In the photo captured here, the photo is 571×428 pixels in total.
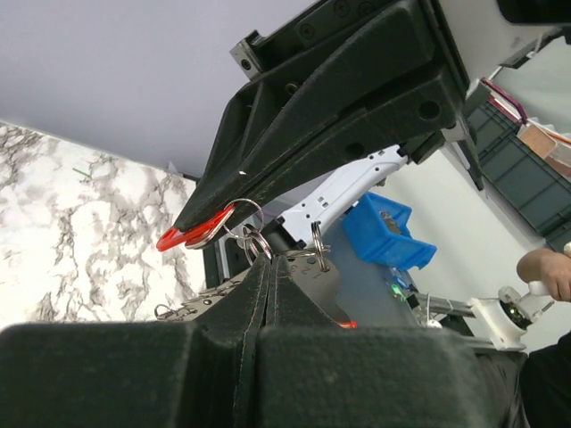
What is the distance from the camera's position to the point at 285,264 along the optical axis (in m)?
0.13

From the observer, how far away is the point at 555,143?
2022 millimetres

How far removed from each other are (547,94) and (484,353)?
201.4 cm

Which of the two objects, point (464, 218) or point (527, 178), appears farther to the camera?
point (464, 218)

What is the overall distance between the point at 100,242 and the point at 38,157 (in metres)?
0.18

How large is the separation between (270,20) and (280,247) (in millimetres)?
384

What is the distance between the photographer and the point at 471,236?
88.01 inches

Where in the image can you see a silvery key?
(314,279)

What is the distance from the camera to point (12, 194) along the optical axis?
470 mm

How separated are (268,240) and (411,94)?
396mm

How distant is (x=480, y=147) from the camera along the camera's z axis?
234.8cm

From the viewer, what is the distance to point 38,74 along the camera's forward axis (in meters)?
0.55

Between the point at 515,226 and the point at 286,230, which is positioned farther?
the point at 515,226

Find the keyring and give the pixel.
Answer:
(256, 243)

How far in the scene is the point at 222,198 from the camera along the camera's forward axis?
144 mm

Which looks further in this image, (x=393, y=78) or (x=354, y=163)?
(x=354, y=163)

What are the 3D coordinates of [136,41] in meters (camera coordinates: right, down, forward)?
(-0.241, -0.282, 0.552)

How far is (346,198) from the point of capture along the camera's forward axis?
1.607 ft

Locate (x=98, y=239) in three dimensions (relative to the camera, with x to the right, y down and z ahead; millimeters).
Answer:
(-273, 30, 499)
